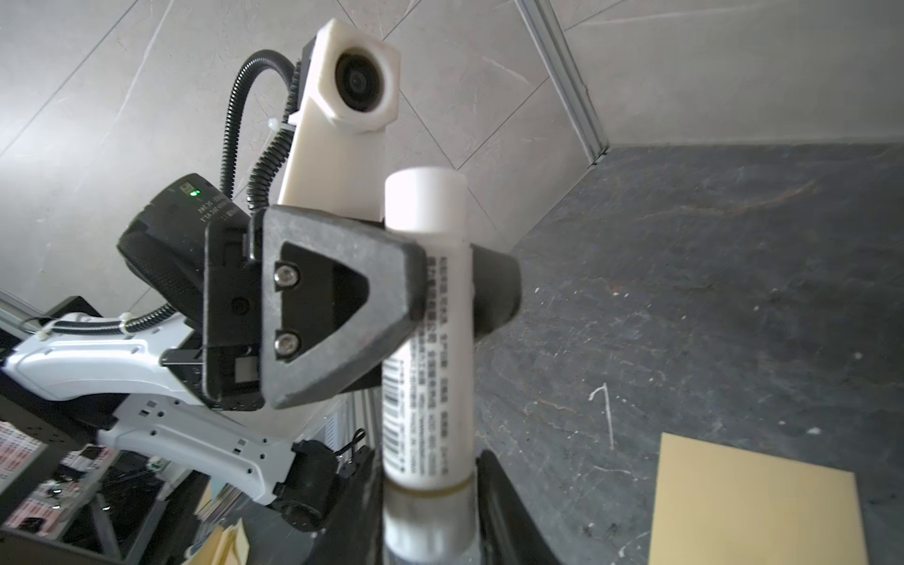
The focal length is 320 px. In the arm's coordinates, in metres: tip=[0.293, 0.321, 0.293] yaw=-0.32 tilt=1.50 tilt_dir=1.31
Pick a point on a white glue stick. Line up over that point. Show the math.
White glue stick: at (427, 391)
Where the gripper would land: (428, 463)
Offset right in the picture ≈ 0.017 m
Offset up in the picture ≈ -0.001 m
Picture right, in the arm's axes = (cos(yaw), sin(yaw)) = (cos(-0.32), sin(-0.32)) = (0.949, -0.315)
Picture up, in the arm's axes = (-sin(yaw), cos(yaw)) = (0.315, 0.949)
Move = offset right × picture right + offset up × picture up = 0.017 × (0.949, -0.315) + (-0.001) × (0.315, 0.949) = (0.016, -0.006) m
Goal = tip + move = (0.293, 0.321) + (0.016, -0.006) = (0.309, 0.315) m
Length of the move = √(0.016² + (-0.006)²) = 0.017 m
Lined up to begin with (within 0.02 m)? 0.017 < 0.02, so yes
